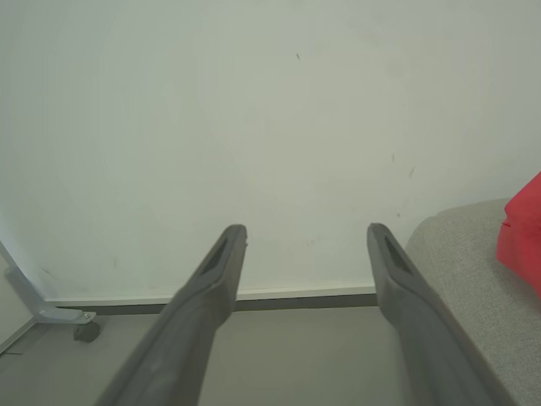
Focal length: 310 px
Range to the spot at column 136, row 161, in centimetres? 72.9 centimetres
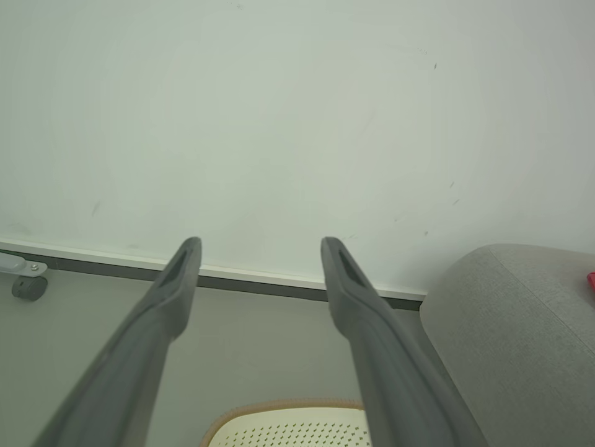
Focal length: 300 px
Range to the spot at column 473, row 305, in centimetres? 57.5 centimetres
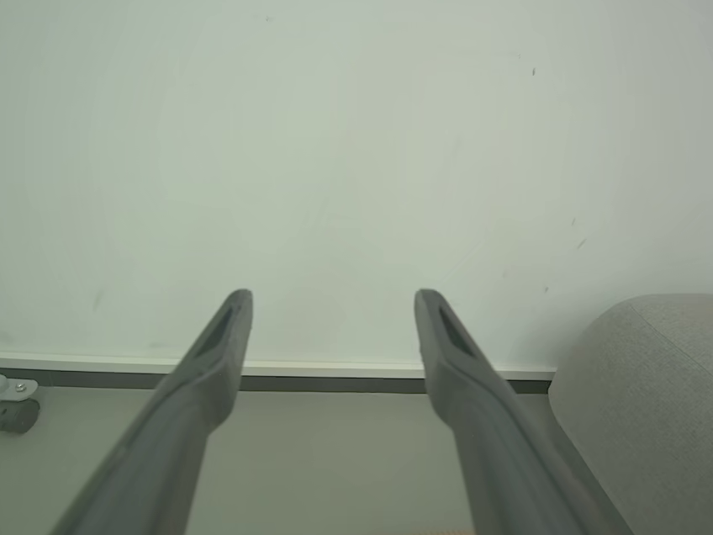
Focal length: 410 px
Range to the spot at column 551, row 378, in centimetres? 81.3 centimetres
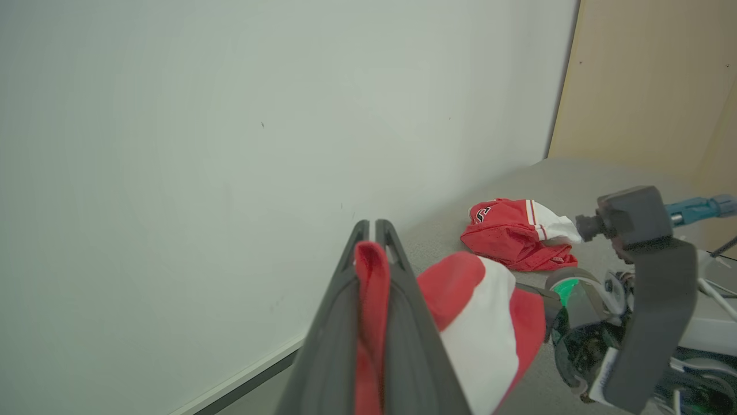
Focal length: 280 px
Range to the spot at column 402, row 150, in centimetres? 72.9 centimetres
